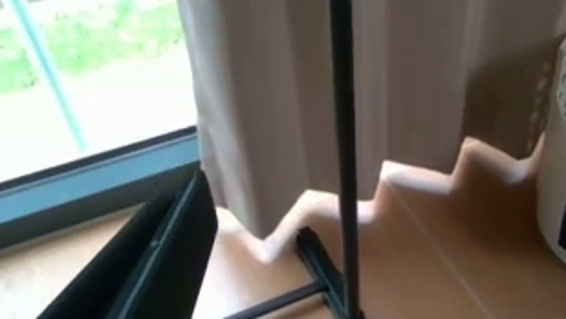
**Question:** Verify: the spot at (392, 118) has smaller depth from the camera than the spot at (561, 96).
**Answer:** no

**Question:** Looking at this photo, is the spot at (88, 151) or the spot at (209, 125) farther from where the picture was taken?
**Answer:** the spot at (88, 151)

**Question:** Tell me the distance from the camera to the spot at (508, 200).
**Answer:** 106.2 centimeters

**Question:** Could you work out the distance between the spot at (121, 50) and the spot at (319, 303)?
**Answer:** 50.4 centimeters

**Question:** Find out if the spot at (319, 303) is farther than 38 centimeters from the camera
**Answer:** yes

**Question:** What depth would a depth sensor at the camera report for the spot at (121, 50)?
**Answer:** 101.9 centimeters

